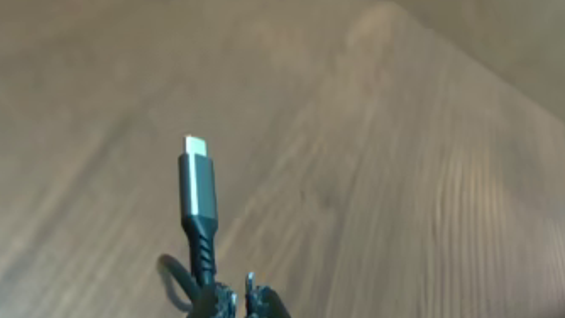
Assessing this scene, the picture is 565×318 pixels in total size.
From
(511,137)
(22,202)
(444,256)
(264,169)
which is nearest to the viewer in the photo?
(22,202)

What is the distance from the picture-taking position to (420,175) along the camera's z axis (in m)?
0.599

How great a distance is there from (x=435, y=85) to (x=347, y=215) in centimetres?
35.2

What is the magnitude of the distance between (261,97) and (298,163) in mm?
83

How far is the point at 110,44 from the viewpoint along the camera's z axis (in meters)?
0.476

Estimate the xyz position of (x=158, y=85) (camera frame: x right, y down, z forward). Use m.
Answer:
(-0.110, -0.065, 0.475)

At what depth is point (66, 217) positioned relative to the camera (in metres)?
0.349

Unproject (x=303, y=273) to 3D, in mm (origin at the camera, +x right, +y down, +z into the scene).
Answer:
(15, 85, 424)

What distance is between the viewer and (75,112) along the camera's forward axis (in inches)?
16.02

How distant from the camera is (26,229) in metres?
0.329

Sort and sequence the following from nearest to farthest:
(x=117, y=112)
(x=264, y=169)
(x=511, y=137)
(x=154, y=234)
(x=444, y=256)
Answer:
1. (x=154, y=234)
2. (x=117, y=112)
3. (x=264, y=169)
4. (x=444, y=256)
5. (x=511, y=137)

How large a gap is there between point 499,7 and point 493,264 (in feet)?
1.554

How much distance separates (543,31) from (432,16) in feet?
0.551

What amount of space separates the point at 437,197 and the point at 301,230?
20.0 centimetres

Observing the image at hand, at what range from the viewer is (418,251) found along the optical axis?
51.3cm

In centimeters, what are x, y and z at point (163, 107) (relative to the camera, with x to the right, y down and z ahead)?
(-10.2, -4.4, 46.1)

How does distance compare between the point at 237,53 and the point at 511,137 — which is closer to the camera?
the point at 237,53

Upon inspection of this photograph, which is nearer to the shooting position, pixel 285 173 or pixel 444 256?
pixel 285 173

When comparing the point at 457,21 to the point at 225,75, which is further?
the point at 457,21

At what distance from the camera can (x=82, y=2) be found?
49.4cm

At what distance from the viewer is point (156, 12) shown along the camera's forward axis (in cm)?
54.5

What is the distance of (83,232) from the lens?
13.72 inches

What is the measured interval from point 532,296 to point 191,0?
461mm
